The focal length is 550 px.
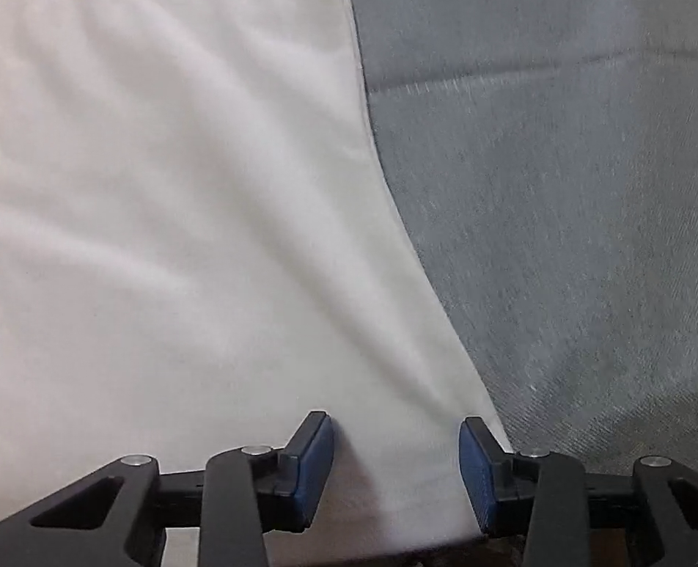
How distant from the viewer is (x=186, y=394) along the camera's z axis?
0.620 feet

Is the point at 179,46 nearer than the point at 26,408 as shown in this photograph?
No

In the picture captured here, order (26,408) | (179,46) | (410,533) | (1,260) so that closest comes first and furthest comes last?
(410,533)
(26,408)
(1,260)
(179,46)

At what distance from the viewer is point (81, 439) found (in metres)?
0.186

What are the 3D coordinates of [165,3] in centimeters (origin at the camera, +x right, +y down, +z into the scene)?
(-10.6, -15.7, 26.9)

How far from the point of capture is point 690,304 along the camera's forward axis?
0.592 ft

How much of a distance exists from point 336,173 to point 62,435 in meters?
0.150

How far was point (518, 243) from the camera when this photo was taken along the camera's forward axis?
19.7cm

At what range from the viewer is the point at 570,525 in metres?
0.068

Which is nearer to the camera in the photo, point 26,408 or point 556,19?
point 26,408

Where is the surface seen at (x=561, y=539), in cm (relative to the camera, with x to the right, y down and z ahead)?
(2.8, 3.5, 6.5)

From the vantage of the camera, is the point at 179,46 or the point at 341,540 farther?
the point at 179,46

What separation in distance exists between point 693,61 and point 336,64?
0.591ft

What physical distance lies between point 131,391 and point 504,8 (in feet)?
0.798

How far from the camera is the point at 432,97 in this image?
22.6cm

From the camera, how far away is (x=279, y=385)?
0.613 ft

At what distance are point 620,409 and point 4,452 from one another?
240 mm

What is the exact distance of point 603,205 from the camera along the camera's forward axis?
199 mm

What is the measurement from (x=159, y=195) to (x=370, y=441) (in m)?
0.132

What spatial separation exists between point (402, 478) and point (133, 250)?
136mm

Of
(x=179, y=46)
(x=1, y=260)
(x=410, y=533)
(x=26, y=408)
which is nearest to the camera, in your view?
(x=410, y=533)

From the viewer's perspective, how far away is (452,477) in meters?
0.169

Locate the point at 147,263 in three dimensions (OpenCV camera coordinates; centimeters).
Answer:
(-8.0, -0.8, 21.0)
